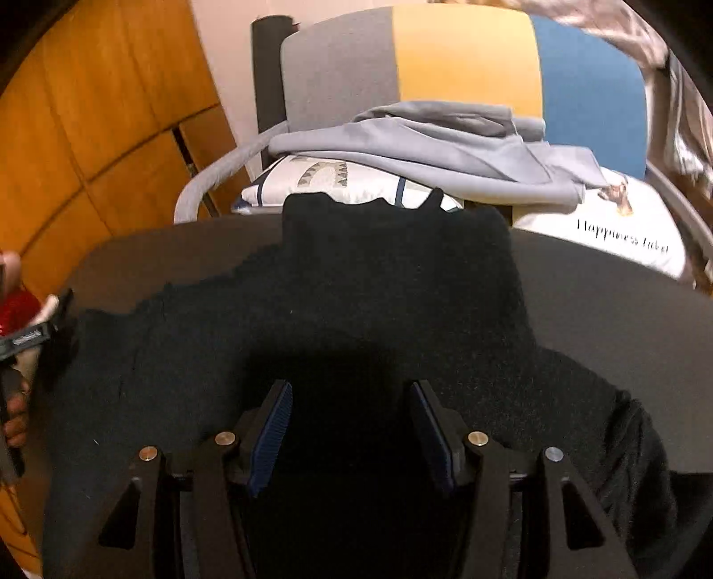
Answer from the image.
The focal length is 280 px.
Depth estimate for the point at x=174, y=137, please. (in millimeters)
The point at x=174, y=137 sits about 764 millimeters away.
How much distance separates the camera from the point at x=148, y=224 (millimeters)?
About 791 millimeters from the camera.
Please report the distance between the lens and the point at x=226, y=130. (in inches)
It's about 39.0 inches away.
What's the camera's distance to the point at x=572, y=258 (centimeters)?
Looks like 15.5 centimeters.
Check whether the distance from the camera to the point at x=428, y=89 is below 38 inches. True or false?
true
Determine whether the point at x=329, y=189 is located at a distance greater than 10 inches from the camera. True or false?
true
